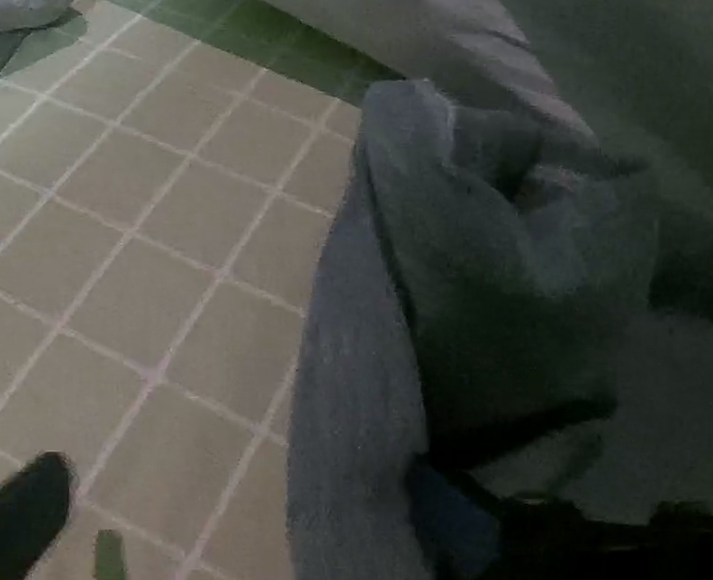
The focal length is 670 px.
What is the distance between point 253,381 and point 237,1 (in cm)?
22.4

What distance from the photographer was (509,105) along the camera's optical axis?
0.935 ft

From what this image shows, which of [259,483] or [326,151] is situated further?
[326,151]

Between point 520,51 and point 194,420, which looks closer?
point 194,420

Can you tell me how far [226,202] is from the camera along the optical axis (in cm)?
25.9

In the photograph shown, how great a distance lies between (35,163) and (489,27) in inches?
7.69

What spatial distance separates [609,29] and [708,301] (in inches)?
5.85

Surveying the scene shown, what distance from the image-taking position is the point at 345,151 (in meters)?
0.292

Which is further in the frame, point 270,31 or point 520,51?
point 270,31

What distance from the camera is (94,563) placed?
172mm

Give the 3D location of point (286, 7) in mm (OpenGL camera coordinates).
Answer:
(-30, 137, -302)

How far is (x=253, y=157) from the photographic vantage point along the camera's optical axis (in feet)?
0.908

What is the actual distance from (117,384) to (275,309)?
0.063 meters

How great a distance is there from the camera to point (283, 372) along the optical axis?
22.5 cm

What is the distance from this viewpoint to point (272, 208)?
26.4cm

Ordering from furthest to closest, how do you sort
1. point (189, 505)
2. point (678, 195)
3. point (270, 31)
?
point (270, 31) > point (678, 195) > point (189, 505)

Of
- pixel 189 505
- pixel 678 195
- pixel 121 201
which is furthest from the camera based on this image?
pixel 678 195

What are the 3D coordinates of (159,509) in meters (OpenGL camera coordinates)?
(-0.058, -0.066, -0.187)

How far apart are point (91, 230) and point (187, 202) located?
4.0 cm

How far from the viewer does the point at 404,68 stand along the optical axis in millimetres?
299

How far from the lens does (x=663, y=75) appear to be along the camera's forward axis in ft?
0.798

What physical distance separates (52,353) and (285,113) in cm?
15.5

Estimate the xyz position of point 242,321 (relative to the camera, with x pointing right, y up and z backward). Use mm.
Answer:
(-40, -11, -232)
